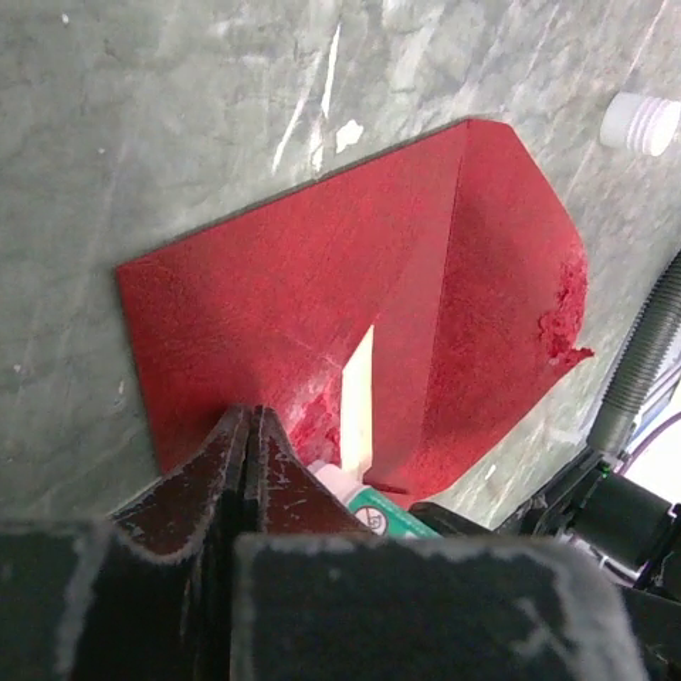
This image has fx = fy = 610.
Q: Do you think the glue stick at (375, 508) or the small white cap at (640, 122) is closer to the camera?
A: The glue stick.
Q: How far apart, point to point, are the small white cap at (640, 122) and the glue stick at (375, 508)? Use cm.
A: ~17.5 centimetres.
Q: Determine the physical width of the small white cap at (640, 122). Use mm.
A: ~27 millimetres.
